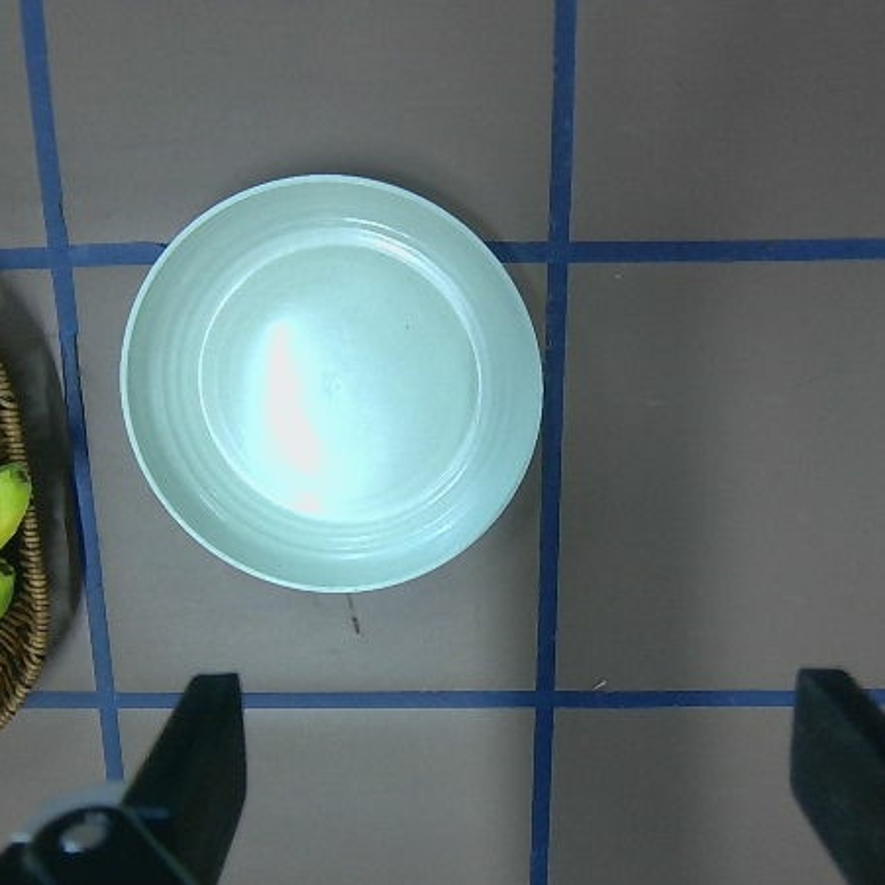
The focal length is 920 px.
Operator: sideways offset the plate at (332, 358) vs gripper
Roughly is fine. Tell me briefly.
Robot: Just about 8 centimetres left.
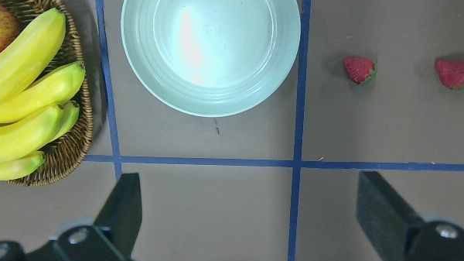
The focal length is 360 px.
Operator: sideways offset the plate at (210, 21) vs gripper
Roughly is fine. Tell me briefly.
Robot: Just about 3 centimetres left.
